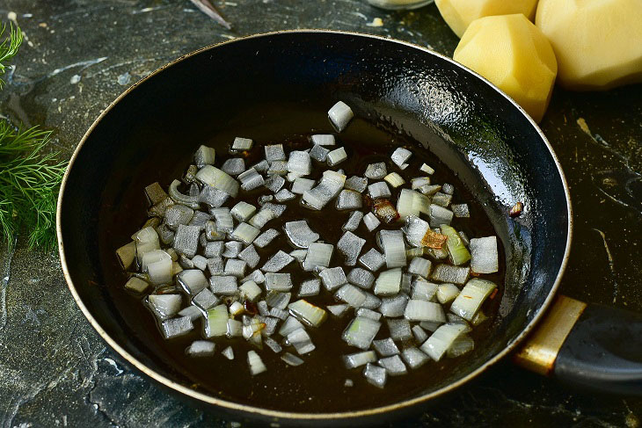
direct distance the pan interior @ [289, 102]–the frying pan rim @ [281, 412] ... 21.0 centimetres
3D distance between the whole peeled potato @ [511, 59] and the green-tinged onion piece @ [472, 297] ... 13.5 centimetres
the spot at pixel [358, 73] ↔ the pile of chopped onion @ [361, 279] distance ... 13.0 centimetres
